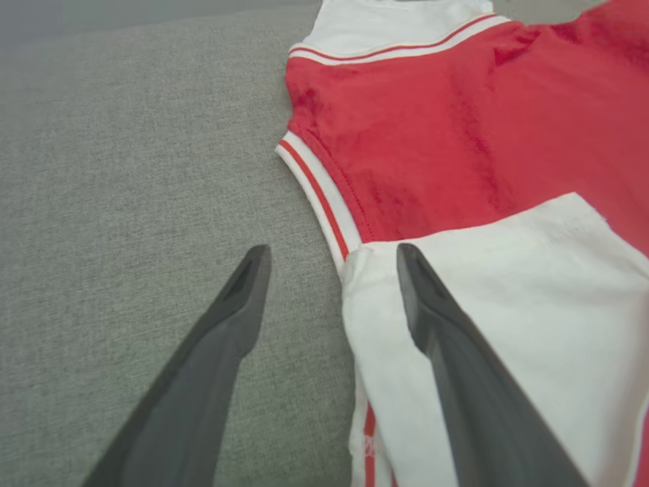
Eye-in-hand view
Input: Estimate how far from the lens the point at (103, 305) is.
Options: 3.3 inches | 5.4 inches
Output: 5.4 inches
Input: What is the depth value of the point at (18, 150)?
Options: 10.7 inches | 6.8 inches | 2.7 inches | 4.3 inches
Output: 6.8 inches
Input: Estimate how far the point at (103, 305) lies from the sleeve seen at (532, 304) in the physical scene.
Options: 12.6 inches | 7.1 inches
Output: 7.1 inches
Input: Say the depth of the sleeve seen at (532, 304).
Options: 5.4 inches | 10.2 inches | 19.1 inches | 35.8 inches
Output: 5.4 inches
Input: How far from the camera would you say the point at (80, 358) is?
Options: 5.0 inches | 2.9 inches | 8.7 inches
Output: 5.0 inches
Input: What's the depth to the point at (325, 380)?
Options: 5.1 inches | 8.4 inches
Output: 5.1 inches
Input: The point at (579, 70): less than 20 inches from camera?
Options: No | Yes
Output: Yes
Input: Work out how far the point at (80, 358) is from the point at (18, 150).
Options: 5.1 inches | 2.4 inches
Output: 5.1 inches
